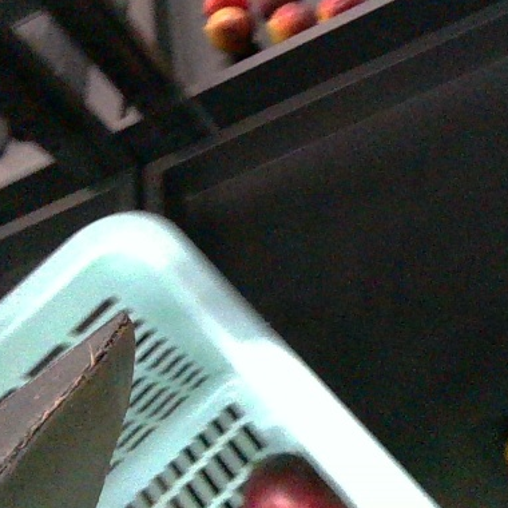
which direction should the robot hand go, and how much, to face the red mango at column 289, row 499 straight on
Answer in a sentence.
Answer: To point right at the red mango at column 289, row 499, I need to shift 0.8 inches to the left and 10.5 inches down.
